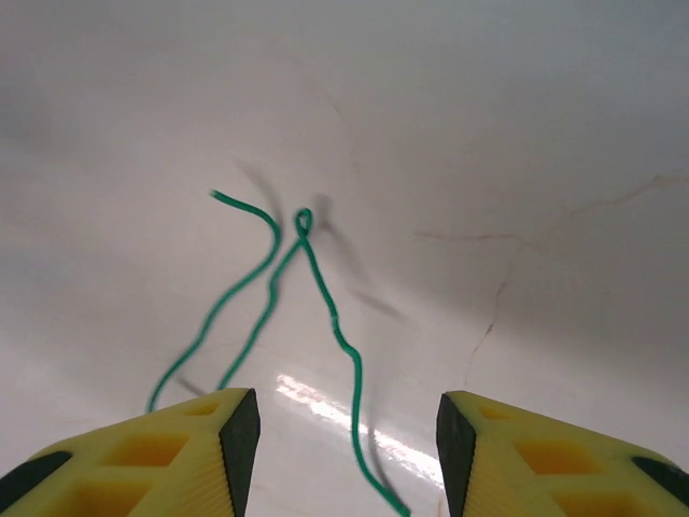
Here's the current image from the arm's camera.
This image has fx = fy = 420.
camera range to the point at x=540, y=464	2.8 inches
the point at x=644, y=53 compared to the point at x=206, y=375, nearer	the point at x=644, y=53
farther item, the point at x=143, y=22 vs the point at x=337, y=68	the point at x=143, y=22
